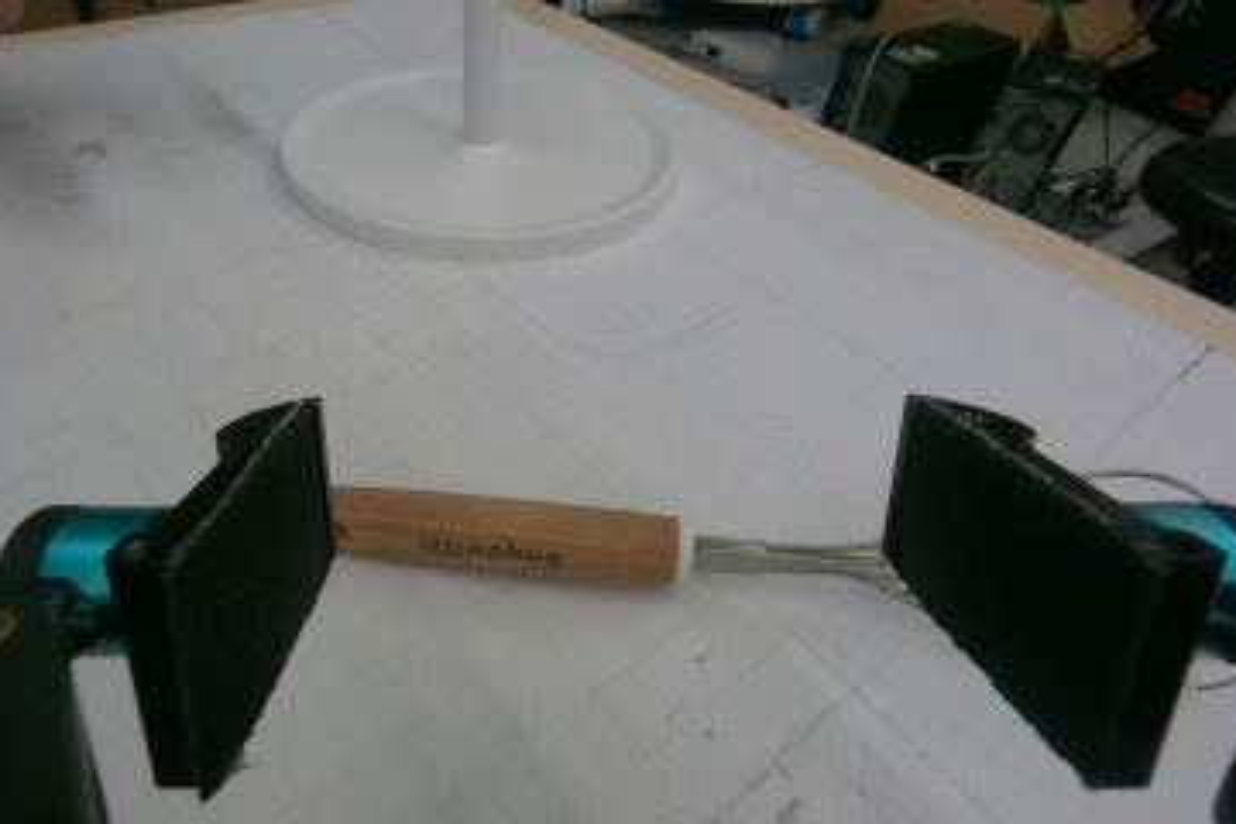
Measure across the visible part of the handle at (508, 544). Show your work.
True size ≈ 1.9 cm
Edges: (506, 570), (514, 499)
Size in the image = √((514 − 506)² + (570 − 499)²) = 71 px
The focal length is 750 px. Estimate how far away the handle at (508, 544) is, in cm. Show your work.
Distance from the camera = focal length × true size ÷ size in the image = 750 × 1.9 ÷ 71 = 20.1 cm
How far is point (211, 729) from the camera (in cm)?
6.8
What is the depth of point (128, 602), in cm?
6.2
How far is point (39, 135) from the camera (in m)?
0.40
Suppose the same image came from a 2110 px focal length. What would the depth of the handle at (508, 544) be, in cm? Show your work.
Distance from the camera = focal length × true size ÷ size in the image = 2110 × 1.9 ÷ 71 = 56.5 cm
